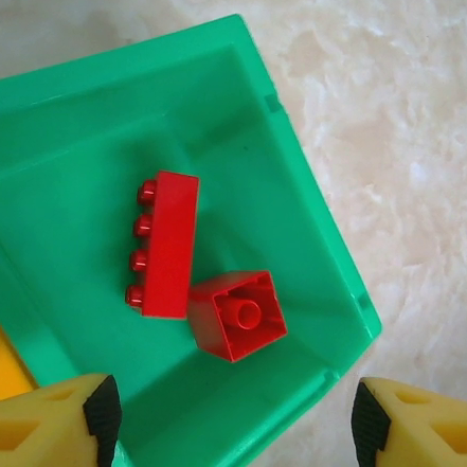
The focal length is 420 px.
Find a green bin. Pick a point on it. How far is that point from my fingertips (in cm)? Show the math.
Where the fingertips would meet: pixel (235, 396), depth: about 9.4 cm
Green bin: pixel (59, 187), depth: about 19.2 cm
Forward = object depth - fingertip depth = 19.2 - 9.4 = 9.8 cm
Right of the fingertips: about -8.1 cm
Down from the fingertips: about -6.0 cm
Distance = sqrt(forward^2 + right^2 + down^2) = sqrt(9.8^2 + (-8.1)^2 + (-6.0)^2) = 14.1 cm
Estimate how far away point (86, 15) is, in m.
0.20
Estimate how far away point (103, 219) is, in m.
0.20
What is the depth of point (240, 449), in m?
0.18
